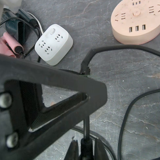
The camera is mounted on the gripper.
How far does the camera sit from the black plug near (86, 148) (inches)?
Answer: approximately 3.1 in
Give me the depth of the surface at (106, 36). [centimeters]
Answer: approximately 27.4 cm
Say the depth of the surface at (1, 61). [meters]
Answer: approximately 0.056 m
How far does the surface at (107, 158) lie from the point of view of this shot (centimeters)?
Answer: approximately 6.9 cm
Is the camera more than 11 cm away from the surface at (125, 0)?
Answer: yes
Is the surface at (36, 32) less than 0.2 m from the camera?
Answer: no
